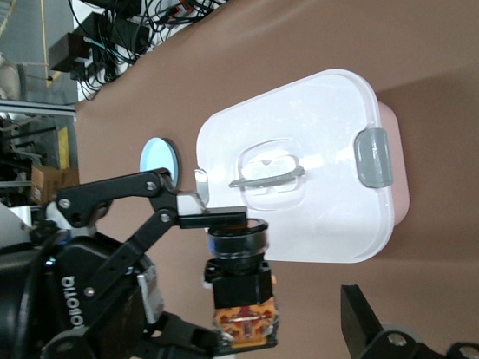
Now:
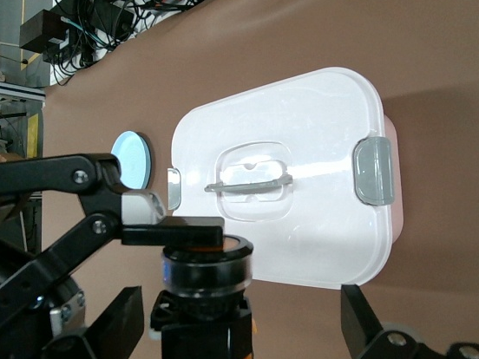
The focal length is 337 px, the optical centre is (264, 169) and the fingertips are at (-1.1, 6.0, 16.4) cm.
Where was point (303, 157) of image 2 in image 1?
[312, 150]
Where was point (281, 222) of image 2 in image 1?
[297, 209]
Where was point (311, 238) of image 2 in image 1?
[324, 221]
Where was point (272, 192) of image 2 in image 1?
[288, 183]
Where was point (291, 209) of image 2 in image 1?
[306, 197]
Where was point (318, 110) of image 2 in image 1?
[322, 108]
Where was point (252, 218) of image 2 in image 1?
[273, 207]
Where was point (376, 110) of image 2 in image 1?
[371, 105]
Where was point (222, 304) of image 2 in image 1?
[250, 263]
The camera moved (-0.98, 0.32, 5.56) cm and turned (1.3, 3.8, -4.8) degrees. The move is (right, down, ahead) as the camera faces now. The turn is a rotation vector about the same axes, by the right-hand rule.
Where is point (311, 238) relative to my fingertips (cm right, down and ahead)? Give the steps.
In image 1: (324, 221)
Lens distortion: small, but the shift is too small to rely on once the turn is undone
Depth ≈ 36.2 cm
Right of the camera = (x - centre x) × depth / focal length = (311 - 264) × 36.2 / 337 = 5.0 cm
Down from the camera = (y - centre y) × depth / focal length = (238 - 169) × 36.2 / 337 = 7.4 cm
From the fingertips = (right, down, depth) - fingertips = (5.0, 7.4, 36.2) - (-1.1, 6.0, 16.4) = (6.1, 1.4, 19.8) cm
Between the fingers? no
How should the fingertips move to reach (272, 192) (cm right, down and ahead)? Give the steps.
In image 1: (288, 183)
Lens distortion: small
Corrected for the turn = (288, 183) rotated by (-1.3, -3.8, 4.8) degrees = (264, 192)
Disparity in x = 264 - 272 = -8 px, too small to triangulate
Depth ≈ 40.0 cm
Right of the camera = (x - centre x) × depth / focal length = (272 - 264) × 40.0 / 337 = 0.9 cm
Down from the camera = (y - centre y) × depth / focal length = (192 - 169) × 40.0 / 337 = 2.7 cm
From the fingertips = (right, down, depth) - fingertips = (0.9, 2.7, 40.0) - (-1.1, 6.0, 16.4) = (2.0, -3.3, 23.6) cm
Between the fingers? no
